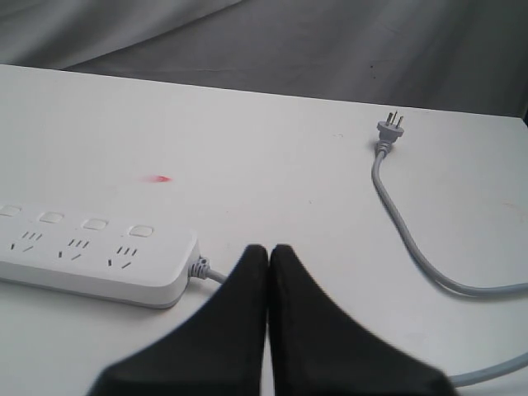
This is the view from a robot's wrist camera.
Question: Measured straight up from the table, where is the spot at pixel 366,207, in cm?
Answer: 0 cm

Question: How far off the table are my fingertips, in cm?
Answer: 16 cm

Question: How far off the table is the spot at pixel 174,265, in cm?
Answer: 3 cm

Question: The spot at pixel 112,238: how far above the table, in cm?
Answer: 3 cm

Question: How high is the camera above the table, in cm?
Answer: 26 cm

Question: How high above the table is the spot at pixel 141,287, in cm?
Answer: 3 cm

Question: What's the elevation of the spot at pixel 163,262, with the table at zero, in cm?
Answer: 3 cm

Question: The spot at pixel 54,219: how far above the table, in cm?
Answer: 3 cm

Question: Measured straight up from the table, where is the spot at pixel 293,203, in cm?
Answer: 0 cm

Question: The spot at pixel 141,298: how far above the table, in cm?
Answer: 2 cm

